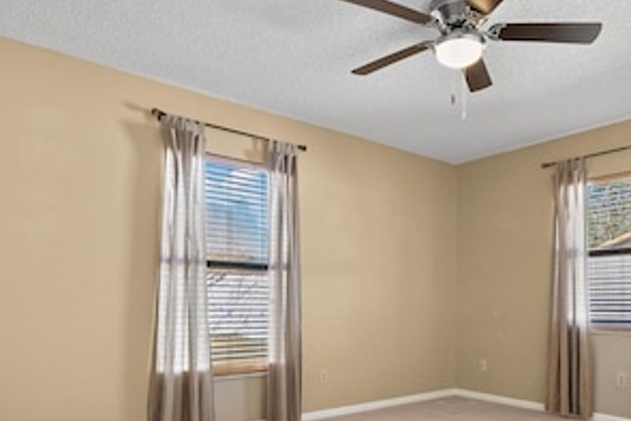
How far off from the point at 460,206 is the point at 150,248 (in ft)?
11.8

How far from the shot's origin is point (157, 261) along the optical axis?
404 centimetres

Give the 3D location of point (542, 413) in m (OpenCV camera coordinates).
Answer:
(2.22, 1.98, 4.69)

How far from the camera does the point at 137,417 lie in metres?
3.80

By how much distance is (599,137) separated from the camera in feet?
15.8

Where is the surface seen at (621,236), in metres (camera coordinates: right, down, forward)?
(2.75, 0.24, 4.48)

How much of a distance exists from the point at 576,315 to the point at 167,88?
3967mm

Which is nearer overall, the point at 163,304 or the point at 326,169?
the point at 163,304

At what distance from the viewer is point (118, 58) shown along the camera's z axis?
3981 millimetres

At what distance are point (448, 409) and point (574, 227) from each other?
217 cm

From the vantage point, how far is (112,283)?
388 centimetres

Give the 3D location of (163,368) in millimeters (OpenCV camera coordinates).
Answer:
(-1092, 1179, 3861)

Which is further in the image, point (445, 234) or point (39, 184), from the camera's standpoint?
point (445, 234)

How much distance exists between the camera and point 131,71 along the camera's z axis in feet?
13.8

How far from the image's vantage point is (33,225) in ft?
12.0

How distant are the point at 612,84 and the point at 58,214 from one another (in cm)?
402

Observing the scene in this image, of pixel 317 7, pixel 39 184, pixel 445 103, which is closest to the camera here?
pixel 317 7

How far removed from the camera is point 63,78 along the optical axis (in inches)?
155

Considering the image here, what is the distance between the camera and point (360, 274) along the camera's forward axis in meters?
5.30

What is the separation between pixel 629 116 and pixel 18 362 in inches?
200

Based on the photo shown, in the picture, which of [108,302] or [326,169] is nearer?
[108,302]

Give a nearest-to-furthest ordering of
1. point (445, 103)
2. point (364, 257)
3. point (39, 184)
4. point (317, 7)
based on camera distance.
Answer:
point (317, 7), point (39, 184), point (445, 103), point (364, 257)

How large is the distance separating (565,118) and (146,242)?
3676 mm
